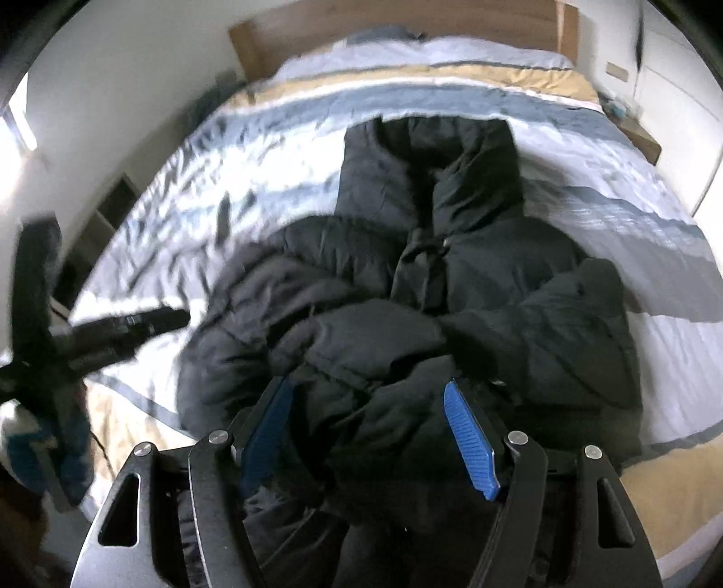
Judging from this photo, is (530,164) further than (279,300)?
Yes

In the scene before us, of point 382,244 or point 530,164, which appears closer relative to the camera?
point 382,244

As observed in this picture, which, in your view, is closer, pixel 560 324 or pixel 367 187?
pixel 560 324

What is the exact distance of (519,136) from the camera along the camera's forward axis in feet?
1.553

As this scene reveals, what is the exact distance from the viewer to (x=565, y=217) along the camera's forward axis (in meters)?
0.342

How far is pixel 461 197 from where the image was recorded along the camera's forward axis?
0.317m

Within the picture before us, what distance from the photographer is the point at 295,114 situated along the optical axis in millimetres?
714

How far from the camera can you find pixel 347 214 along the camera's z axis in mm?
376

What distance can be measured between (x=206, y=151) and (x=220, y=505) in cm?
103.7

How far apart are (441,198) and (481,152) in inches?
3.66

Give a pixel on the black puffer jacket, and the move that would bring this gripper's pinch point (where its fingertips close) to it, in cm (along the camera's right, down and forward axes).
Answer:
[406,289], offset (3.9, -5.8, 16.1)

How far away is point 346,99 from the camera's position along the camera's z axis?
70.7 centimetres

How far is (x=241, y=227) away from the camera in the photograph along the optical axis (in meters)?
0.465

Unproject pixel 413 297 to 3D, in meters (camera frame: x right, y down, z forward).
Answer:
(0.046, -0.013, 0.289)

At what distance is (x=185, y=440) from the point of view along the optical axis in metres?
0.285

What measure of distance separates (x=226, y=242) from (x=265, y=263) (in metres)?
0.245

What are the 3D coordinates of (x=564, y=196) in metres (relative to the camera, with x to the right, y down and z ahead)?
(0.337, -0.196, 0.365)

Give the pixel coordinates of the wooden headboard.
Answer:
[406,17]

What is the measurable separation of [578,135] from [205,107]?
180.0cm
